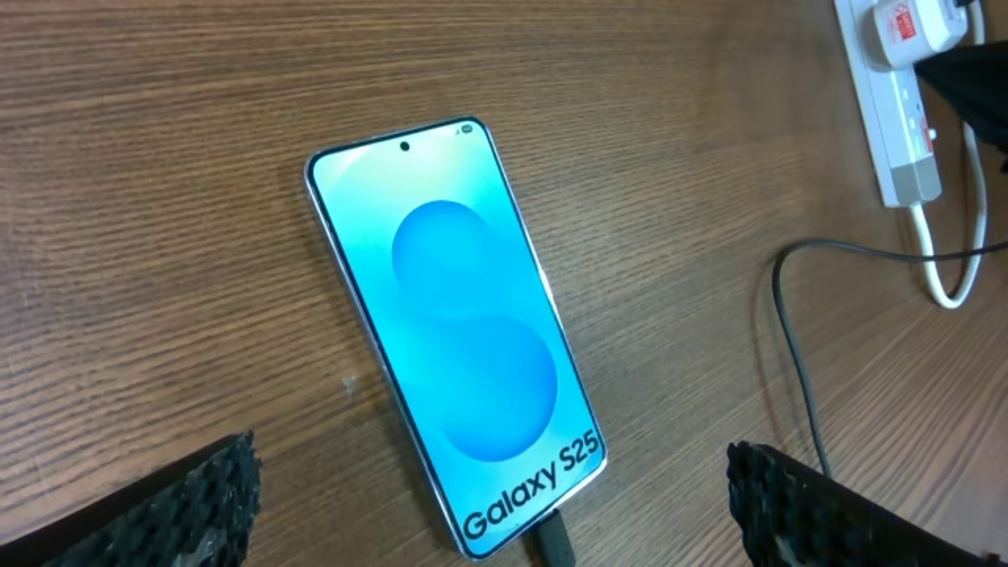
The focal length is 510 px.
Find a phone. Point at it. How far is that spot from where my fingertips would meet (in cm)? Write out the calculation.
Where the fingertips would meet: pixel (500, 465), depth ≈ 9.5 cm
Phone: pixel (411, 194), depth ≈ 17.2 cm
Forward = object depth − fingertip depth = 17.2 − 9.5 = 7.7 cm
Right of the fingertips ≈ -3.0 cm
Down from the fingertips ≈ -6.4 cm
Distance = √(forward² + right² + down²) = √(7.7² + (-3.0)² + (-6.4)²) = 10.5 cm
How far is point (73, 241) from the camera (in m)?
0.130
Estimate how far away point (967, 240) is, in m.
0.481
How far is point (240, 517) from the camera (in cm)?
9.0
